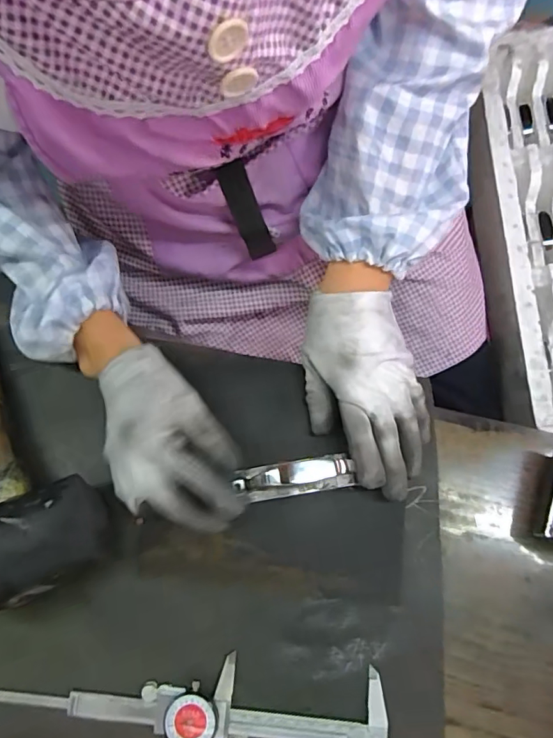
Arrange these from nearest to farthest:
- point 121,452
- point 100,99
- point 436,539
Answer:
point 100,99
point 121,452
point 436,539

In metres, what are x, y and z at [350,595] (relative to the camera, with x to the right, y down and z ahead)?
(0.057, 0.174, 0.369)

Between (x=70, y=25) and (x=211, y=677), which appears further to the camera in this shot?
(x=211, y=677)

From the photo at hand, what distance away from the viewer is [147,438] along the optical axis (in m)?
0.34

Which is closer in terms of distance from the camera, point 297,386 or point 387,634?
point 387,634

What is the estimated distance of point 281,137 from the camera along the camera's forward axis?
389mm

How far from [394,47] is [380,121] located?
0.06 m

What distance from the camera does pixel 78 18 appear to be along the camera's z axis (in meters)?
0.21

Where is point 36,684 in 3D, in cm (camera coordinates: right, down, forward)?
(-18.2, 23.8, 35.7)

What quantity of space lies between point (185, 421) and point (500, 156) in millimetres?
552

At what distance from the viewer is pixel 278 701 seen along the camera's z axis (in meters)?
0.35

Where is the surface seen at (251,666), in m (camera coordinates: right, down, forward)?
(-0.019, 0.222, 0.357)

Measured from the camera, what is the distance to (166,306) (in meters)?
0.52

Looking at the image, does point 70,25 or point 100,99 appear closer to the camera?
point 70,25

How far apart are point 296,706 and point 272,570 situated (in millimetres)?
96

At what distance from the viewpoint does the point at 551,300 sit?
59.5 cm

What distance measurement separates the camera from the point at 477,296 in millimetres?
577

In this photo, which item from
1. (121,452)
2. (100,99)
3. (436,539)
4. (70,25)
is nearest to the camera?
(70,25)

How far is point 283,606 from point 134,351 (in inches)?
8.90

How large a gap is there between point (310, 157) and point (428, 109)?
10.1cm

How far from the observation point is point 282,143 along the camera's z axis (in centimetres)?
39.1

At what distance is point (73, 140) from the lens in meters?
0.28

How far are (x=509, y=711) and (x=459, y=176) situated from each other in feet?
1.33
